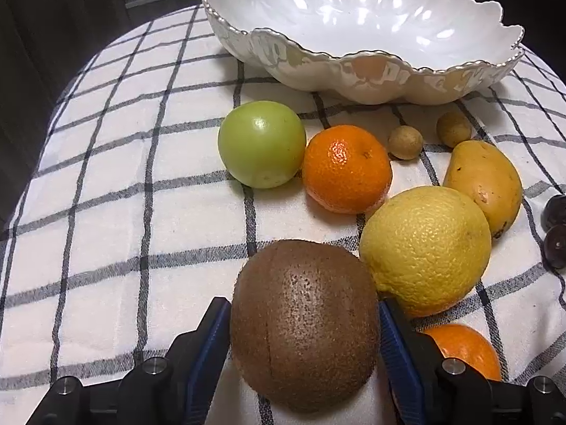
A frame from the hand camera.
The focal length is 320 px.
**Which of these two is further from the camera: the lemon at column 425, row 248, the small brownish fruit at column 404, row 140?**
small brownish fruit

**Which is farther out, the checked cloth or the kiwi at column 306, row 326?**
checked cloth

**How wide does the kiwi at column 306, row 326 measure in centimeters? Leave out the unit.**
5.1

